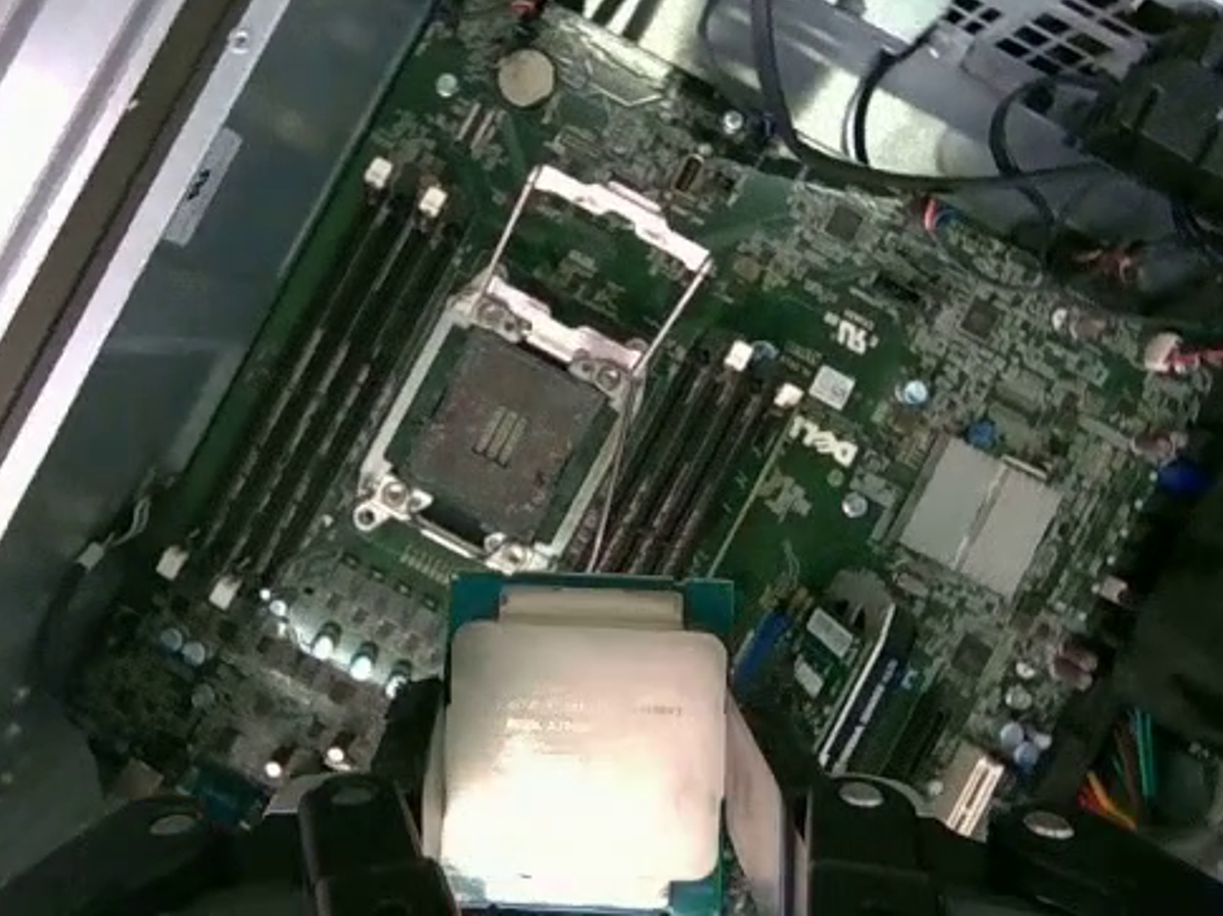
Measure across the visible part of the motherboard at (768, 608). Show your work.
True size ≈ 30.6 cm
Edge pixels: (258, 342), (1045, 752)
Size in the image = √((1045 - 258)² + (752 - 342)²) = 887 px
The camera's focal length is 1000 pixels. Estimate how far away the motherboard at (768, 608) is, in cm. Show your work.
Distance = focal length · true size / size in the image = 1000 · 30.6 / 887 = 34.5 cm
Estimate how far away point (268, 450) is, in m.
0.34
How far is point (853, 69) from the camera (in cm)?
36.8
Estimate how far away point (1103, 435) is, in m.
0.35
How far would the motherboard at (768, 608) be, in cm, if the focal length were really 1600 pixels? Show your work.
Distance = focal length · true size / size in the image = 1600 · 30.6 / 887 = 55.2 cm
